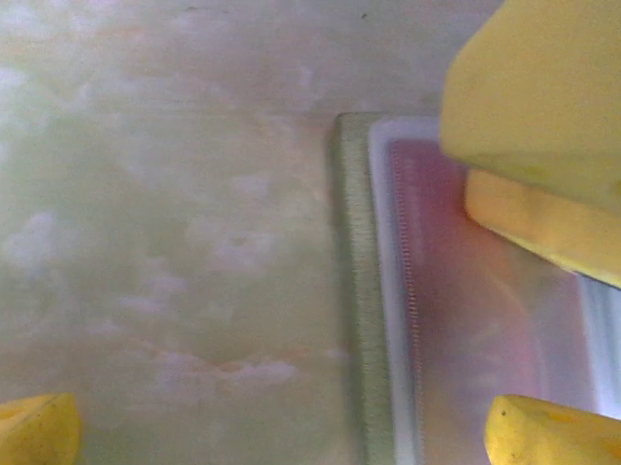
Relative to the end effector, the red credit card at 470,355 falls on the right.
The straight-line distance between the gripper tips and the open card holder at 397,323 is 39 mm.
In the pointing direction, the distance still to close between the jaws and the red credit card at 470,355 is 21 mm.
